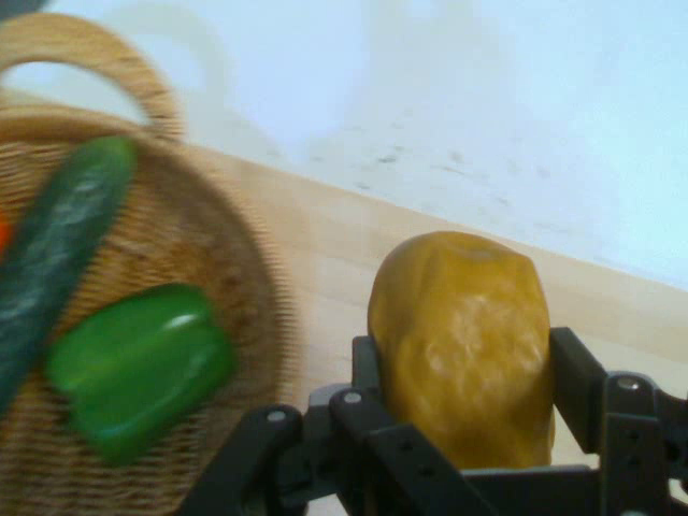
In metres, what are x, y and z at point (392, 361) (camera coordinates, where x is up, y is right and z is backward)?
(-0.027, 0.012, -0.166)

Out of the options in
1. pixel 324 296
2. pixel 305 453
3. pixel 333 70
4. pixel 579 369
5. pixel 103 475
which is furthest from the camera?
pixel 333 70

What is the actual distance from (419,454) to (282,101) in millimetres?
347

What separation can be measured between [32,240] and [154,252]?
3.26 inches

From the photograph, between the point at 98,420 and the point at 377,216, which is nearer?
the point at 98,420

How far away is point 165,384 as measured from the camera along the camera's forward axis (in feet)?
0.980

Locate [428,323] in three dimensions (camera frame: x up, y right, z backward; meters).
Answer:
(-0.017, 0.021, -0.164)

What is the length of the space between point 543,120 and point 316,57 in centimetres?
15.8

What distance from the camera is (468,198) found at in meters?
0.415

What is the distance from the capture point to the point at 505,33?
457 millimetres

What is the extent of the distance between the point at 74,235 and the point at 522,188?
270 millimetres

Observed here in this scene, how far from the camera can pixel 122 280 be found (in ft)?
1.208

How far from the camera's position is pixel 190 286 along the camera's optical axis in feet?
1.078

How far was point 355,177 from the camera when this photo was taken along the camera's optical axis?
16.21 inches

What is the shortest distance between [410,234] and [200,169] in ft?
0.454

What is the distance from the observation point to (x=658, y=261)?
16.35 inches

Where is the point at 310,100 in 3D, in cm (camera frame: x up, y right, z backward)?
(10.2, -2.3, -42.5)

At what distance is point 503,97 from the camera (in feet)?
1.447

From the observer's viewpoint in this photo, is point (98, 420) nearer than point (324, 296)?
Yes

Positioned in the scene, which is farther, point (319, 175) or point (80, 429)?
point (319, 175)

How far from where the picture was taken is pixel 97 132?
33.7 centimetres

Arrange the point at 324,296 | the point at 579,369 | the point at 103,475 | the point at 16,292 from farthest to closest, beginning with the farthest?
the point at 324,296
the point at 103,475
the point at 16,292
the point at 579,369

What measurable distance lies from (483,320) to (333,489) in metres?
0.058
